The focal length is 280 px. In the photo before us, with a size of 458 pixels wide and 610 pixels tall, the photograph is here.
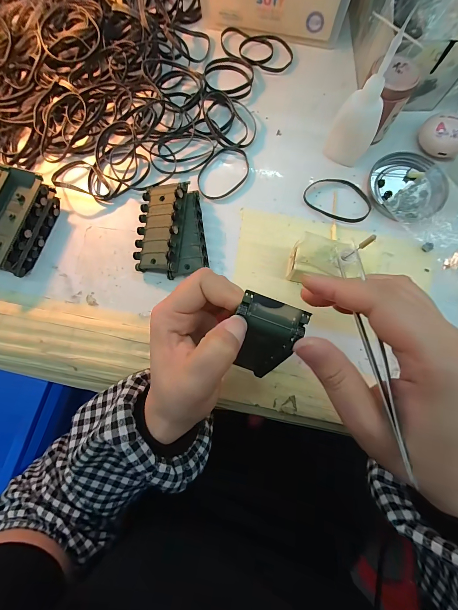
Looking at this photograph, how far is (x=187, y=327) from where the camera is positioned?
18.2 cm

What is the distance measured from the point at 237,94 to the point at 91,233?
23.5cm

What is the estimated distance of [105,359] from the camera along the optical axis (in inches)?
10.08

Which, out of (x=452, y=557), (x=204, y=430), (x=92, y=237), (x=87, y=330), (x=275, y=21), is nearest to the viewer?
(x=452, y=557)

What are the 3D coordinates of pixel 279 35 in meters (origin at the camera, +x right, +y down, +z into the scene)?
(0.063, -0.335, 0.341)

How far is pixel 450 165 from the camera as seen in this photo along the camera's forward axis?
0.295 meters

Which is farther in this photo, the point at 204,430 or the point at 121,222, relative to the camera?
the point at 121,222

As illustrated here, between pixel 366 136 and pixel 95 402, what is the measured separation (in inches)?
13.91

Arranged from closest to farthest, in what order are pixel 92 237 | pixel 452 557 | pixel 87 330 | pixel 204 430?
pixel 452 557
pixel 204 430
pixel 87 330
pixel 92 237

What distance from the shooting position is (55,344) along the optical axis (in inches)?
10.28

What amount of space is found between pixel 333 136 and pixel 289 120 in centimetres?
6.6

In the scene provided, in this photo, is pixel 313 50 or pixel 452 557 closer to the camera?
pixel 452 557

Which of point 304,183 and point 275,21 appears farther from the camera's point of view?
point 275,21

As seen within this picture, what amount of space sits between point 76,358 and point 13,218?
151mm

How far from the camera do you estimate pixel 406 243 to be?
27.5 cm

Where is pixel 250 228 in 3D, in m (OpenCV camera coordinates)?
(0.022, -0.081, 0.291)

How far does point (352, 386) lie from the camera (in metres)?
0.139

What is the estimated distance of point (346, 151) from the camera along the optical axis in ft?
0.938

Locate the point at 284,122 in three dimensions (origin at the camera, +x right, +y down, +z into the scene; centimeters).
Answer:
(6.5, -21.3, 32.1)

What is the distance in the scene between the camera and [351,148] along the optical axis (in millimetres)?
282

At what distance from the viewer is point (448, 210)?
0.919 feet

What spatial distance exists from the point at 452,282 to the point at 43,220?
0.412 metres

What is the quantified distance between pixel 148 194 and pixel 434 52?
30.5 centimetres
